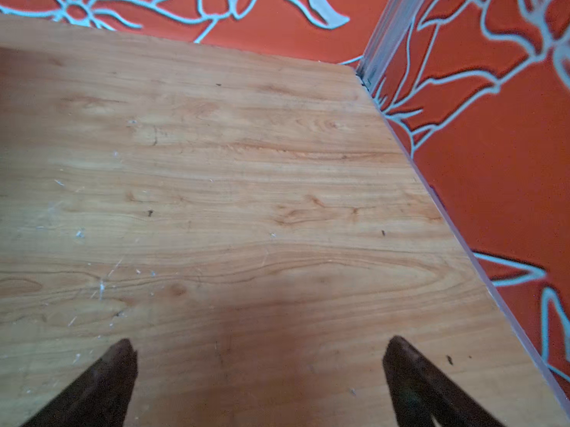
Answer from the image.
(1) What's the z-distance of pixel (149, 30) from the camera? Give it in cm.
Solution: 35.2 cm
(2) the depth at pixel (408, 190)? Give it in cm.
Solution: 29.4 cm
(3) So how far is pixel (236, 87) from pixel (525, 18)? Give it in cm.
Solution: 30.8 cm
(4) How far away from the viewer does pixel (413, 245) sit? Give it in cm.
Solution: 25.1 cm
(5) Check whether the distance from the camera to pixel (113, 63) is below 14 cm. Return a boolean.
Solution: False
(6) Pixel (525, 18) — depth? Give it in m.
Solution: 0.280 m
